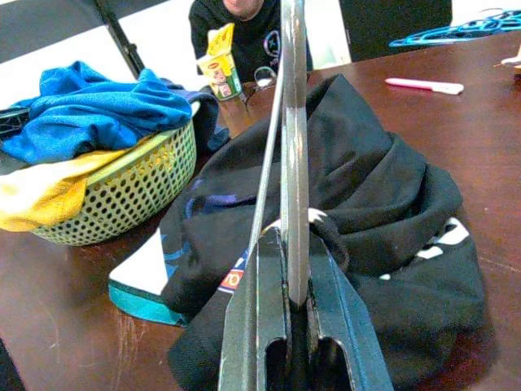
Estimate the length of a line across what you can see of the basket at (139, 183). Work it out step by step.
Physical size ≈ 19.3 cm
Edges: (47, 240), (195, 150)
Apparent size = √((195 - 47)² + (240 - 150)²) = 173 px
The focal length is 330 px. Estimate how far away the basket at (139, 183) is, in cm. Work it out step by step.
Distance from the camera = focal length · physical size / apparent size = 330 · 19.3 / 173 = 36.8 cm
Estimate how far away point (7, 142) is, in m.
0.315
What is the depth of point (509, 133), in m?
0.289
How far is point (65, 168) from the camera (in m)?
0.292
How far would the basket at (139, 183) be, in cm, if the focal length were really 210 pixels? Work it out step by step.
Distance from the camera = focal length · physical size / apparent size = 210 · 19.3 / 173 = 23.4 cm
